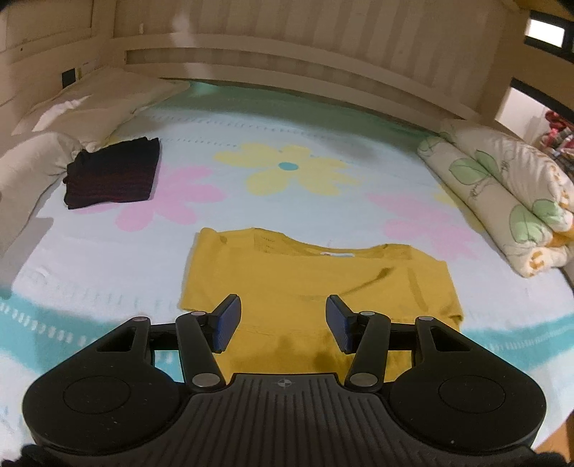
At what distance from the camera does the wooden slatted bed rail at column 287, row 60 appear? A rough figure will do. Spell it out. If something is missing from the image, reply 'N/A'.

eight hundred sixty-seven millimetres

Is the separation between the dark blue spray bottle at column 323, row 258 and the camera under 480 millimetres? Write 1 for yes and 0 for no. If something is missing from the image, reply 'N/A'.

N/A

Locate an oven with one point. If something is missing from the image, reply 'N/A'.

N/A

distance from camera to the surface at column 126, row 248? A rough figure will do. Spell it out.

three hundred fifty-two millimetres

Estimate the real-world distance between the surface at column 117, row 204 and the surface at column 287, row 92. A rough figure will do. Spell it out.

eight hundred thirty-three millimetres

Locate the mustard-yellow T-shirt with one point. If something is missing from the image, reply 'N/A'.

column 315, row 284

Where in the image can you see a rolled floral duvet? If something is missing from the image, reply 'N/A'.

column 509, row 194

